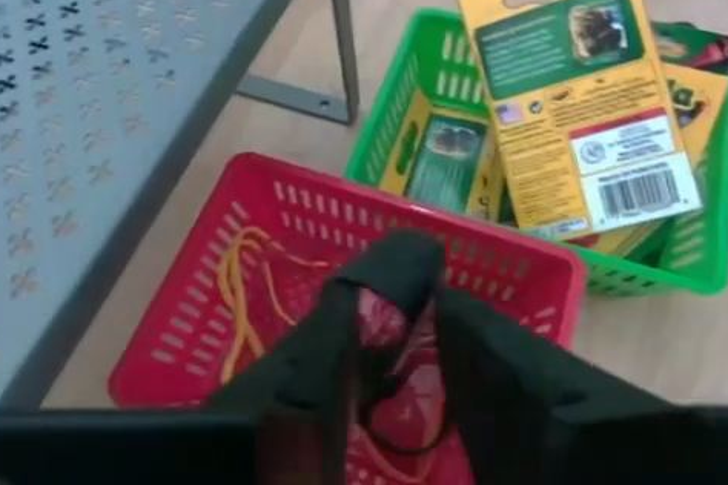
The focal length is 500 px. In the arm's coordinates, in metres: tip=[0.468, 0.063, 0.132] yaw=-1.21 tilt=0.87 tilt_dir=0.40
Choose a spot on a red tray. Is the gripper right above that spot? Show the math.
Red tray: pixel (188, 315)
Spot straight below the gripper: (396, 300)
Gap right in the image ~ -0.083 m
Gap up in the image ~ 0.028 m, after correcting for the viewing angle (in raw pixels, the point is below the landing spot)
Image right, in the arm's axes = (cos(yaw), sin(yaw)) = (cos(-1.21), sin(-1.21)) = (0.353, -0.936)
Image up, in the arm's axes = (-sin(yaw), cos(yaw)) = (0.936, 0.353)
Move = gap right * image right + gap up * image up = -0.083 * (0.353, -0.936) + 0.028 * (0.936, 0.353) = (-0.003, 0.088) m
Goal = tip + move = (0.468, 0.063) + (-0.003, 0.088) = (0.465, 0.151) m
Distance to move = sqrt((-0.003)**2 + 0.088**2) = 0.088 m
Lined up (within 0.02 m)? 0.088 >= 0.02, so no
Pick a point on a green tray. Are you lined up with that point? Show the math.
Green tray: pixel (693, 246)
Spot straight below the gripper: (396, 300)
Gap right in the image ~ 0.123 m
Gap up in the image ~ 0.049 m
Image right, in the arm's axes = (cos(yaw), sin(yaw)) = (cos(-1.21), sin(-1.21)) = (0.353, -0.936)
Image up, in the arm's axes = (-sin(yaw), cos(yaw)) = (0.936, 0.353)
Move = gap right * image right + gap up * image up = 0.123 * (0.353, -0.936) + 0.049 * (0.936, 0.353) = (0.089, -0.098) m
Goal = tip + move = (0.468, 0.063) + (0.089, -0.098) = (0.557, -0.035) m
Distance to move = sqrt(0.089**2 + (-0.098)**2) = 0.132 m
Lined up (within 0.02 m)? 0.132 >= 0.02, so no
